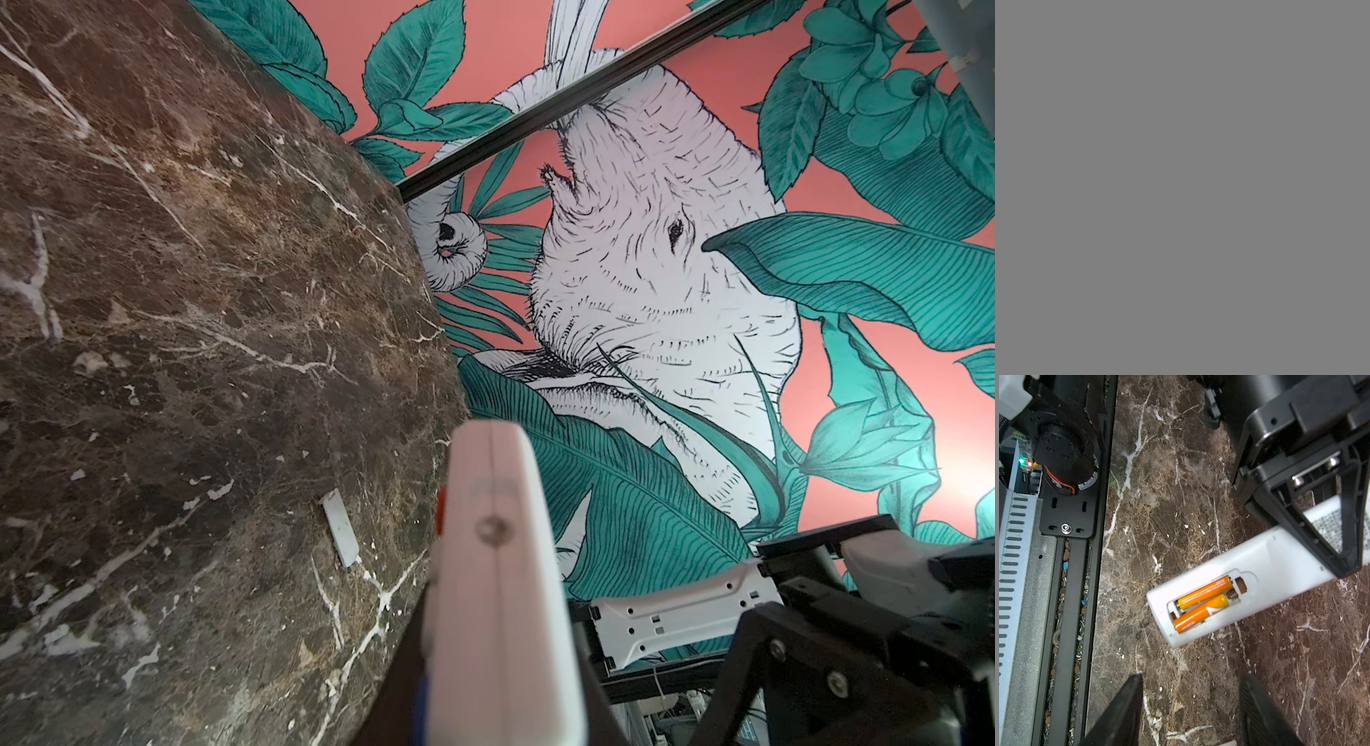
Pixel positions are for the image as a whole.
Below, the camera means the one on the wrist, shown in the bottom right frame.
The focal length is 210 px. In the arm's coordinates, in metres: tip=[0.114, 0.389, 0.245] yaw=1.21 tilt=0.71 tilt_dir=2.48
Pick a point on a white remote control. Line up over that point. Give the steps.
White remote control: pixel (1274, 564)
Going straight down, the gripper lands at: (1148, 635)
Offset right in the image ≈ 0.070 m
Offset up in the image ≈ 0.062 m
Image right, in the arm's axes = (cos(yaw), sin(yaw)) = (cos(1.21), sin(1.21)) = (0.353, 0.936)
Image up, in the arm's axes = (-sin(yaw), cos(yaw)) = (-0.936, 0.353)
Move = offset right * image right + offset up * image up = 0.070 * (0.353, 0.936) + 0.062 * (-0.936, 0.353) = (-0.033, 0.087) m
New position = tip + move = (0.114, 0.389) + (-0.033, 0.087) = (0.081, 0.476) m
Length of the move = sqrt((-0.033)^2 + 0.087^2) = 0.093 m
Lined up already (within 0.02 m)? 0.093 >= 0.02, so no
